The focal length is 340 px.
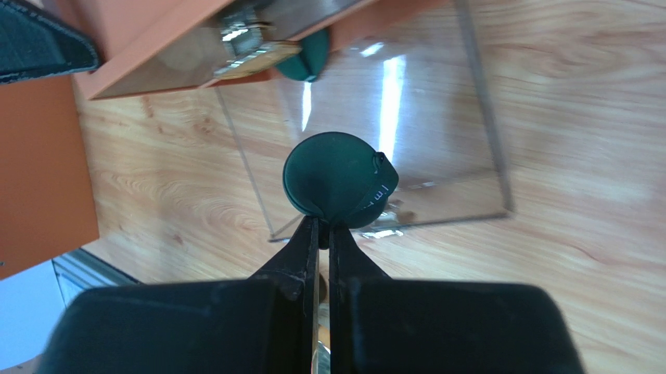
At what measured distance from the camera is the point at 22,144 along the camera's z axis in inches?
15.97

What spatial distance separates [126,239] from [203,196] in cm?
21.2

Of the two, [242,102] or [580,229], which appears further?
[242,102]

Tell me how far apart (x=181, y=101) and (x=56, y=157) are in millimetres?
238

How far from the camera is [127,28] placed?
0.133 meters

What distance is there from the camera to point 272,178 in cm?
31.6

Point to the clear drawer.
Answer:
[438, 132]

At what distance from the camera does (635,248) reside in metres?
0.195

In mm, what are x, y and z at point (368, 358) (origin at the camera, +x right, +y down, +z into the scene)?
(4, 16, 30)

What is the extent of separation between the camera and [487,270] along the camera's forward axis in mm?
243

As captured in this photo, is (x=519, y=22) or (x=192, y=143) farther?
(x=192, y=143)

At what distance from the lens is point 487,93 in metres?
0.207

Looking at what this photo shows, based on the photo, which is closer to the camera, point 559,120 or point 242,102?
point 559,120

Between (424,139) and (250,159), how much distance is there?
0.549 feet

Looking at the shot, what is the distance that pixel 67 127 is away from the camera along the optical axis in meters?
0.441

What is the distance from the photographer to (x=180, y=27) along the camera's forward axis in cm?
11.7

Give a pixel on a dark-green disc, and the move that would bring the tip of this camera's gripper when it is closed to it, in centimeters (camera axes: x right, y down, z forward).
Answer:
(340, 183), offset (0.5, -1.8, -1.6)

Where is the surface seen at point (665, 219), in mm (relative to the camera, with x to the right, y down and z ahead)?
(187, 19, 185)

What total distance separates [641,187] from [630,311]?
0.268ft
